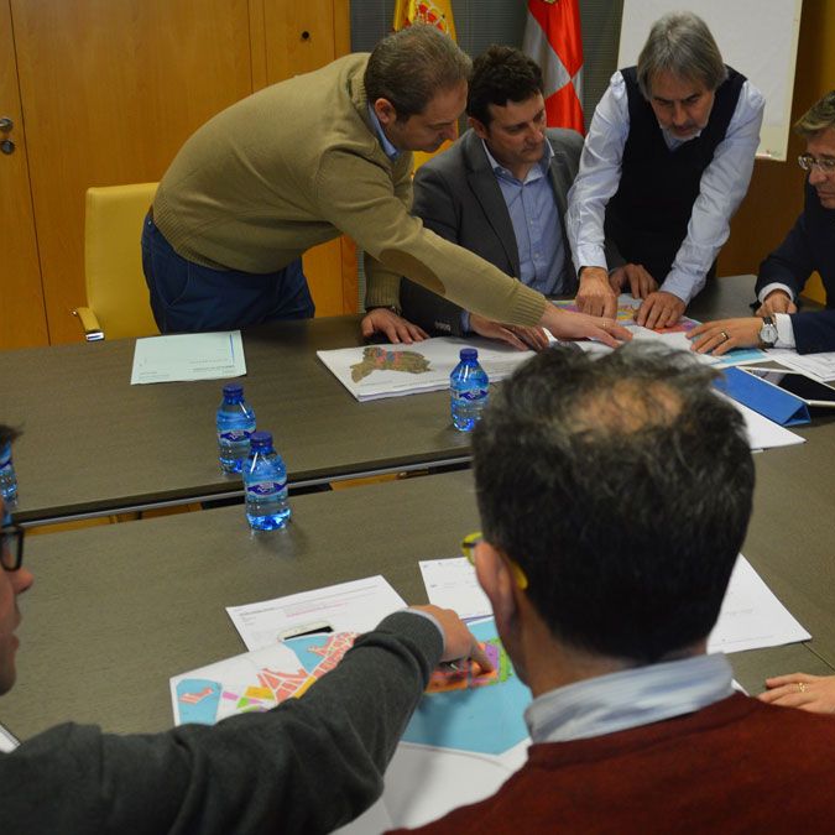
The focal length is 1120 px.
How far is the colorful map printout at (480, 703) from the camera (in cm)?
140.2
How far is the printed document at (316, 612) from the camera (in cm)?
162.3
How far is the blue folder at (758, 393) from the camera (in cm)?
244.9
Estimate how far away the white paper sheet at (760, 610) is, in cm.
160.9
